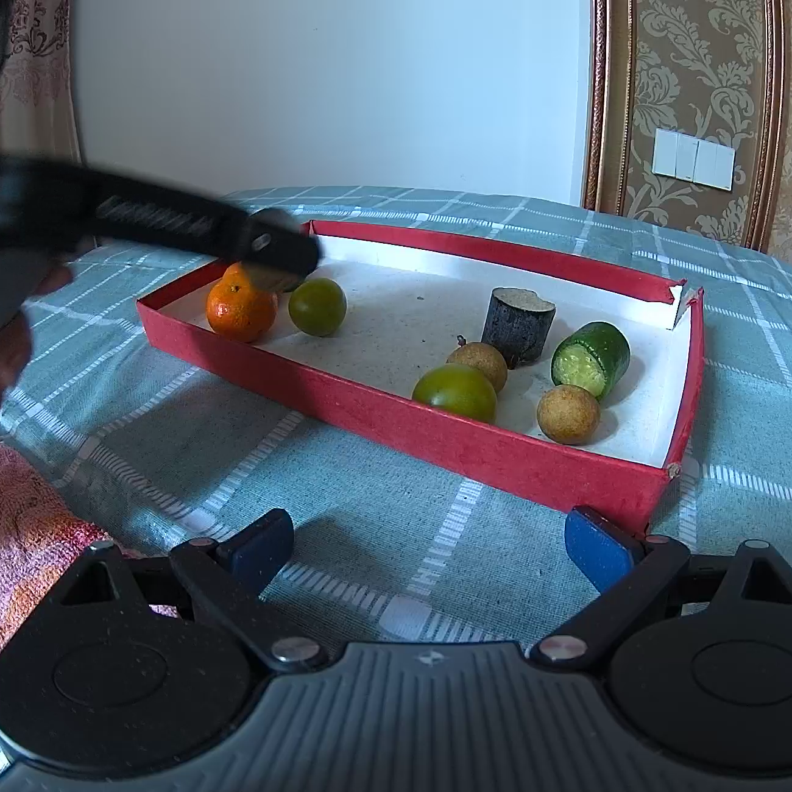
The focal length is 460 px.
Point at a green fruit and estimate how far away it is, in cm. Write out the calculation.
Pixel: (317, 306)
Endpoints: (310, 335), (324, 278)
Span in the image = √((324 - 310)² + (335 - 278)²) = 59 px
True span ≈ 3.4 cm
Depth = focal length × true span / span in the image = 460 × 3.4 / 59 = 26.5 cm
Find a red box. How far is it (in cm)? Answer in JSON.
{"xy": [374, 399], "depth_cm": 16.8}
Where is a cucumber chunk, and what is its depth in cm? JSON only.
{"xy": [591, 358], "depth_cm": 19.7}
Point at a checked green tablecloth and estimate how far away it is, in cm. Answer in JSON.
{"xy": [374, 506], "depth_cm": 16.6}
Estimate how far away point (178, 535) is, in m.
0.148
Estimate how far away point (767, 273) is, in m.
0.402
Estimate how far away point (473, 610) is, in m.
0.131
